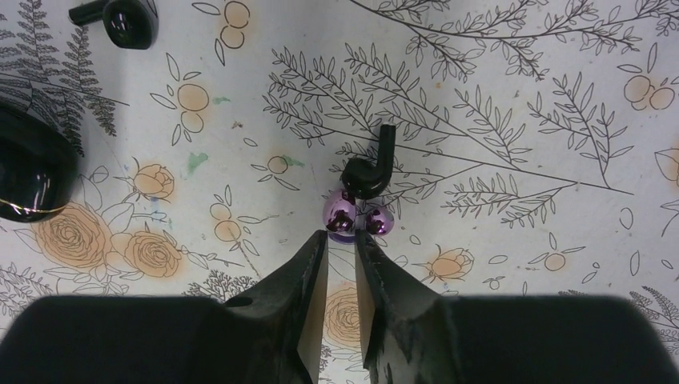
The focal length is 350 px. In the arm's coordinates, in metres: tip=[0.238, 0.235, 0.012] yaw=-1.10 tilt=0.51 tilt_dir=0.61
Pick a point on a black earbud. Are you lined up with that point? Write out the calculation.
Black earbud: pixel (366, 178)
Going straight down, the gripper lands at: (341, 235)
Gap right in the picture ≈ 0.010 m
Gap up in the picture ≈ 0.027 m
Picture right, in the arm's axes = (cos(yaw), sin(yaw)) = (cos(-1.10), sin(-1.10)) = (0.454, -0.891)
Picture up, in the arm's axes = (-sin(yaw), cos(yaw)) = (0.891, 0.454)
Move = gap right × picture right + gap up × picture up = 0.010 × (0.454, -0.891) + 0.027 × (0.891, 0.454) = (0.029, 0.003) m
Target = tip + move = (0.238, 0.235) + (0.029, 0.003) = (0.267, 0.238) m
Distance to move = √(0.029² + 0.003²) = 0.029 m
Lined up (within 0.02 m)? 0.029 ≥ 0.02, so no
